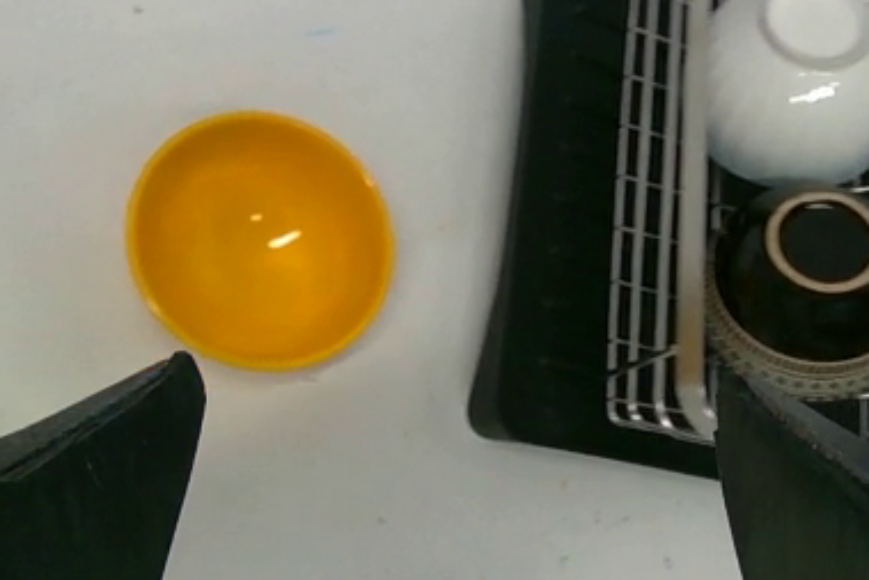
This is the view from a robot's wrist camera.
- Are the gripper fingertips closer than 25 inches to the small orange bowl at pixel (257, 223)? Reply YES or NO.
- YES
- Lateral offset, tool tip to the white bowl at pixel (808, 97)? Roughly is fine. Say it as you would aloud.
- Six inches to the right
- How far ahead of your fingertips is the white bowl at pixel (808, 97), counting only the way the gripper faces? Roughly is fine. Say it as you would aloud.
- Ten inches
